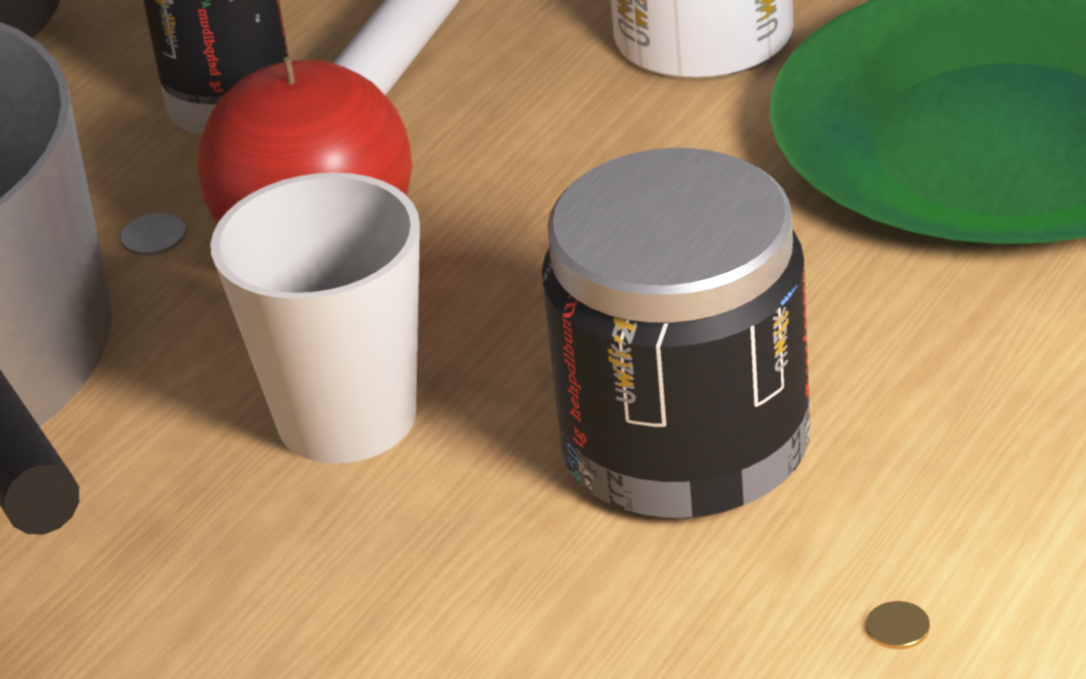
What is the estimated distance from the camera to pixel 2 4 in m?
1.14

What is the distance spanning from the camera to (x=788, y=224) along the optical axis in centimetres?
88.1

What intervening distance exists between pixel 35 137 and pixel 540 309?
0.20 m

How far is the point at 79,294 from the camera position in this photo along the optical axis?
0.99 meters

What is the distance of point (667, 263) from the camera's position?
868mm

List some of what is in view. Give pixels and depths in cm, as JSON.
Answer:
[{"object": "cup", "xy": [335, 337], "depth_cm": 91.4}]

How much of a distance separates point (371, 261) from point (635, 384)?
0.13 m

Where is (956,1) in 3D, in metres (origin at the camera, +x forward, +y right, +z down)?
(1.122, 0.167, -0.137)

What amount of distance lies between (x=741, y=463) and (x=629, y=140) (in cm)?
22.8

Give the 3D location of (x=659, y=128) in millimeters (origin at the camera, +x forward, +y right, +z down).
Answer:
(1100, 46, -84)

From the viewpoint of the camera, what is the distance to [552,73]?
113.8 cm

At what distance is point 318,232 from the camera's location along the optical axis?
96.3cm

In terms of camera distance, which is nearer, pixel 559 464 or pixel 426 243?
pixel 559 464

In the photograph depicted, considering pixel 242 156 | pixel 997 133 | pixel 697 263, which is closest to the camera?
pixel 697 263

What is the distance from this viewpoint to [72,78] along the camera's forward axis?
116.7 centimetres

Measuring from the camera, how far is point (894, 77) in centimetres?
110.2

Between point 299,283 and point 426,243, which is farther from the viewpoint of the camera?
point 426,243

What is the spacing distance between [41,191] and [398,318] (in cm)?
13.3
